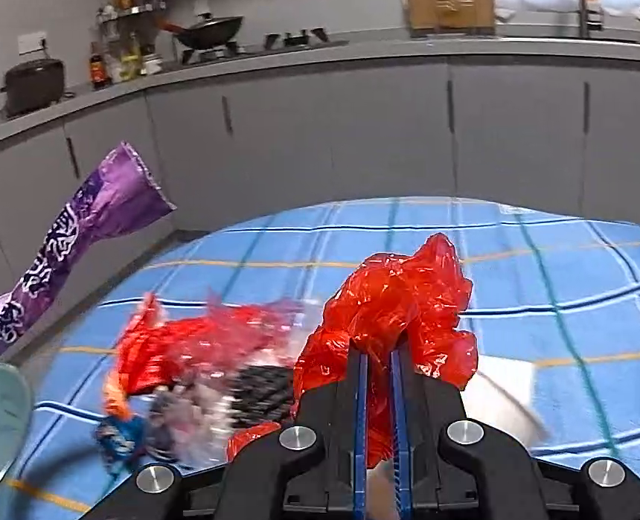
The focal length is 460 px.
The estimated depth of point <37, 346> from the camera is 4.6 ft.
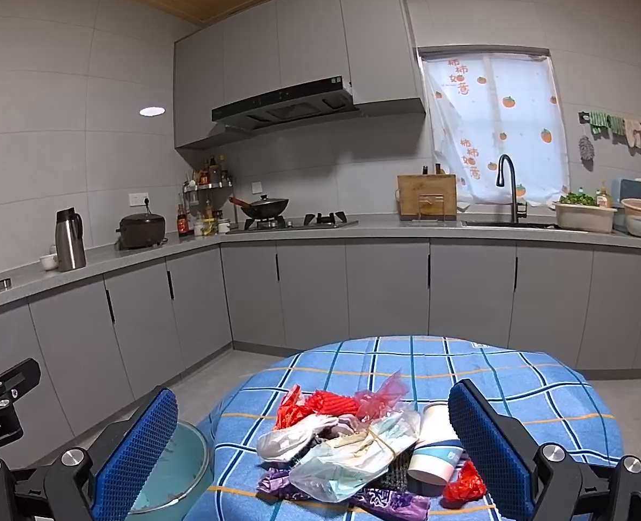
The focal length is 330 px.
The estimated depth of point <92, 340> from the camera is 3.9 ft.
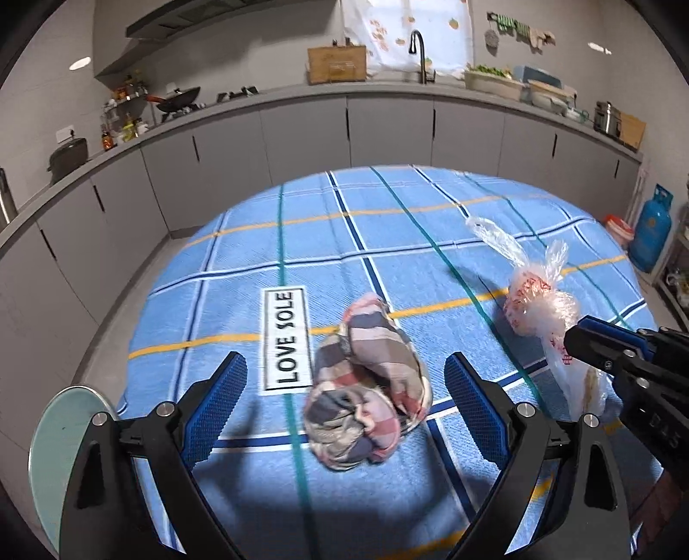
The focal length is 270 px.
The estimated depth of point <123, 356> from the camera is 2.8 ft.
